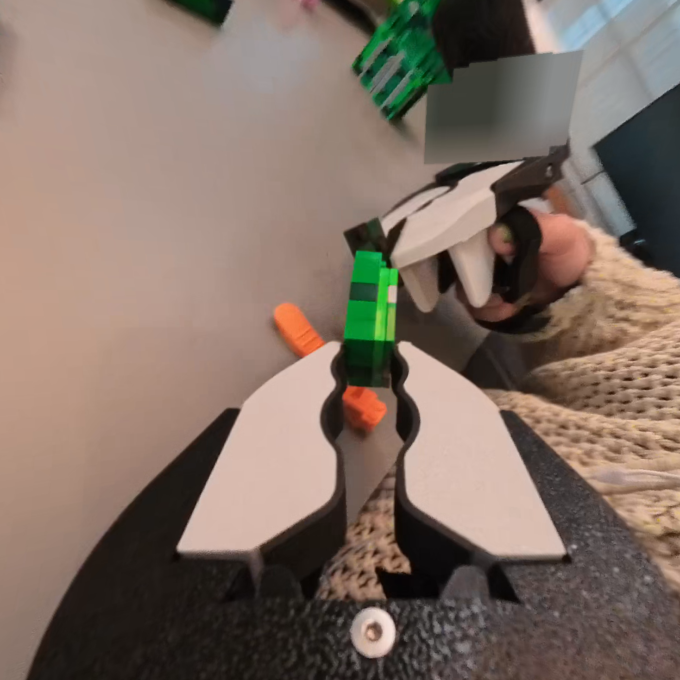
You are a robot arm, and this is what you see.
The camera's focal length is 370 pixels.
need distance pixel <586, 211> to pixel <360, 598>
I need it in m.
4.170
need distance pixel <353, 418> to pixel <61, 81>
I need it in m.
0.181
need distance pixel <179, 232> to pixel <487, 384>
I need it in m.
0.255
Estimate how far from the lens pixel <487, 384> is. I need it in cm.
31.0
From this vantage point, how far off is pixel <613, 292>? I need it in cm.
23.2
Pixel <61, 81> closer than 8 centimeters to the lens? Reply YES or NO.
NO
